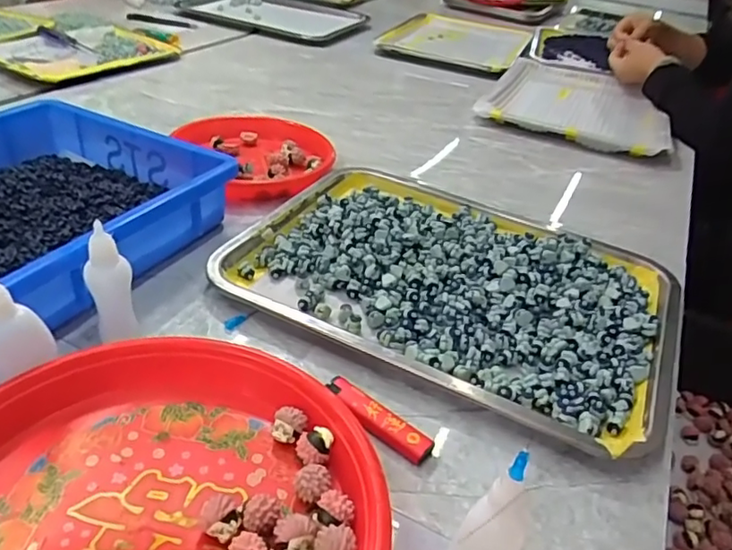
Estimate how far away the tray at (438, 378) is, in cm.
48.8
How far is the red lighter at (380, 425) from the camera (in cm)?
36.4
